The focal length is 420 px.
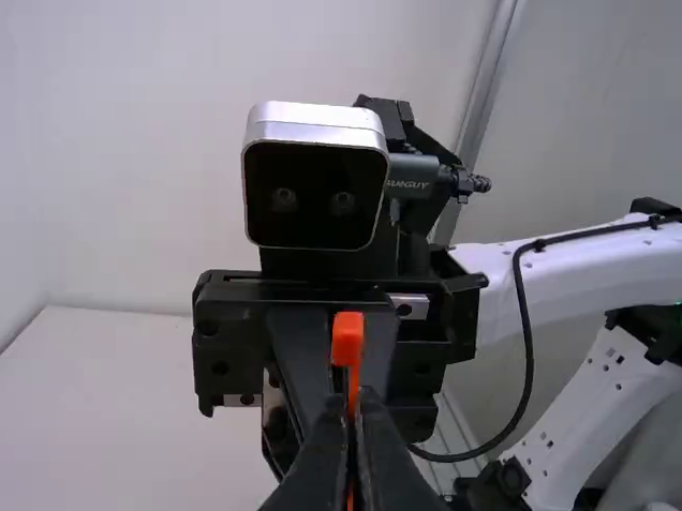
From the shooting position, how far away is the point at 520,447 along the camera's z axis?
0.422 m

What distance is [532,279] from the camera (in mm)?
284

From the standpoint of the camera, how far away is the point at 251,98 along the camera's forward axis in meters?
0.752

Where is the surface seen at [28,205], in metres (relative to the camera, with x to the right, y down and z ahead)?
(-0.577, -0.093, 0.779)

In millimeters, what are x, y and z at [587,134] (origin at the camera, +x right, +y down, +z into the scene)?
(518, -255, 865)

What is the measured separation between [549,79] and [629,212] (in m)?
0.561

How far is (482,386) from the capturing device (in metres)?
1.159

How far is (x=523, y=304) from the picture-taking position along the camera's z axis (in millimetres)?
280

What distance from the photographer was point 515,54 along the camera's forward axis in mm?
777

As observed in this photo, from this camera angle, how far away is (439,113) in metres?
0.806

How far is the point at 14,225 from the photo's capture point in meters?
0.748

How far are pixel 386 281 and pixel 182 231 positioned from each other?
2.443 ft

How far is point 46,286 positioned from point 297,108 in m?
0.937

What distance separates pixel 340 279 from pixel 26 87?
0.793m

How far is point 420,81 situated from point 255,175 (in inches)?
29.11

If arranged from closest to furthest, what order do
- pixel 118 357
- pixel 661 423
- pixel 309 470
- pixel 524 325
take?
pixel 309 470, pixel 524 325, pixel 118 357, pixel 661 423

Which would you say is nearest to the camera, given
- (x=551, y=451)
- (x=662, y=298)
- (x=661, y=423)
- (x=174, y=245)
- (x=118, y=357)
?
(x=662, y=298)

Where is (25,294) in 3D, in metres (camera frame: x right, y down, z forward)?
(-0.606, 0.074, 0.808)

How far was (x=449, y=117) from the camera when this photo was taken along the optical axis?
0.813m

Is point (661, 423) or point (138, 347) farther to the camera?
point (661, 423)

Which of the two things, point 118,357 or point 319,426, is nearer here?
point 319,426

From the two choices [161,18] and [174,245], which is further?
[174,245]

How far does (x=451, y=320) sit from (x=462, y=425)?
541 mm
